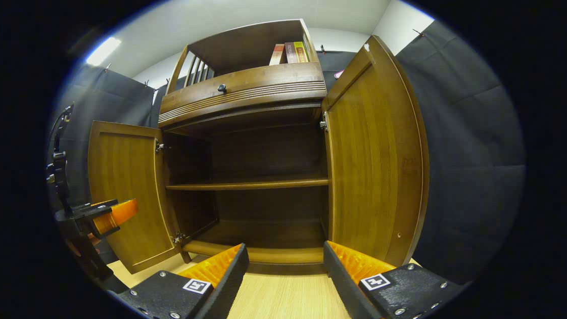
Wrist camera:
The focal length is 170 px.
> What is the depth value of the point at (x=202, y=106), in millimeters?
429
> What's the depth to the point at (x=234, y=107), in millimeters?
415
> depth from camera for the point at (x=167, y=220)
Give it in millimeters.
431
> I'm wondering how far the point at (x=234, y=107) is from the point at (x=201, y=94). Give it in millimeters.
146
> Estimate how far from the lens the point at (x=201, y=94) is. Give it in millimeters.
434
